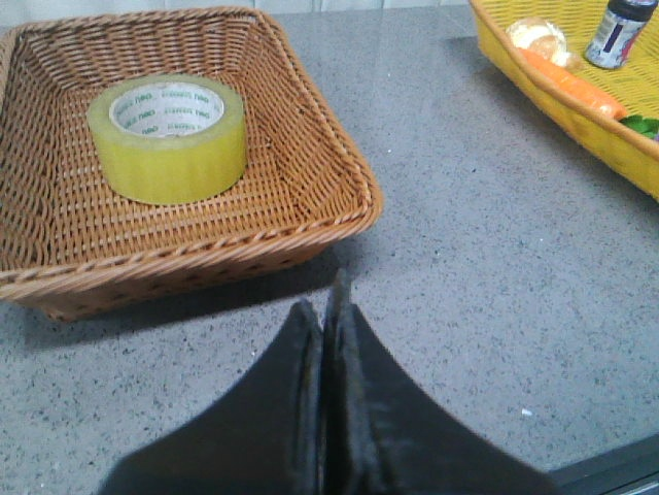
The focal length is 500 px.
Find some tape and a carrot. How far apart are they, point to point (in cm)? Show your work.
Tape: at (172, 116), depth ≈ 42.0 cm
Carrot: at (591, 93), depth ≈ 47.3 cm
Difference across the image ≈ 37.5 cm
Depth difference = 47.3 − 42.0 = 5.3 cm
Straight-line distance = √(difference across the image² + depth difference²) = √(37.5² + 5.3²) = 37.9 cm
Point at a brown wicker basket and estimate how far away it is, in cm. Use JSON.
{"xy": [85, 252], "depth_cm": 33.7}
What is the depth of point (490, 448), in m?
0.07
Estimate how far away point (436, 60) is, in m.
0.62
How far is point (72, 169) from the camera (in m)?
0.40
